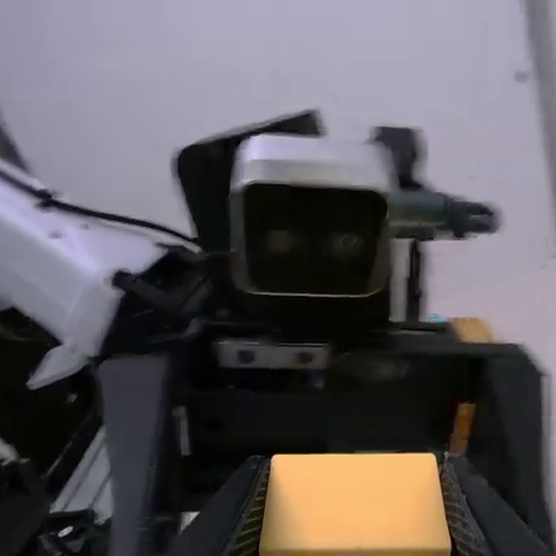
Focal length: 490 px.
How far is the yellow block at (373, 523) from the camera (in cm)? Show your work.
Physical span ≈ 3.1 cm
Edge pixels: (264, 523), (445, 523)
Span in pixels = 445 - 264 = 181 px
Distance from the camera = focal length × physical span / span in pixels = 490 × 3.1 / 181 = 8.4 cm
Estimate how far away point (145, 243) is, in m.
0.275
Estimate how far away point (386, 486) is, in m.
0.087
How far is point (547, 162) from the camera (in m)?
0.798
